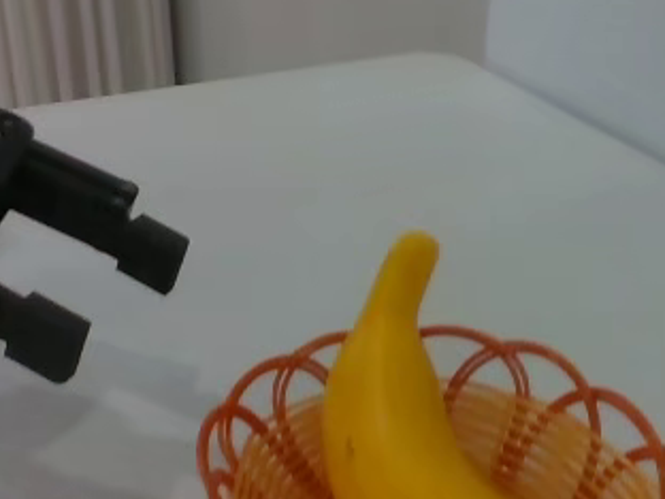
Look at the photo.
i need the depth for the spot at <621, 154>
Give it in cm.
About 66.6 cm from the camera.
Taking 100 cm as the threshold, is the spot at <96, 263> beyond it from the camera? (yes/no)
No.
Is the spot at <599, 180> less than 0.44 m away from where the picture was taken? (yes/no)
No.
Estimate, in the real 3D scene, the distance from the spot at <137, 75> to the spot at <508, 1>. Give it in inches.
Straight line: 47.2 in.
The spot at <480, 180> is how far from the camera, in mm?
633 mm or so.
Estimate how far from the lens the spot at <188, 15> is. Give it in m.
Looks like 1.868 m.
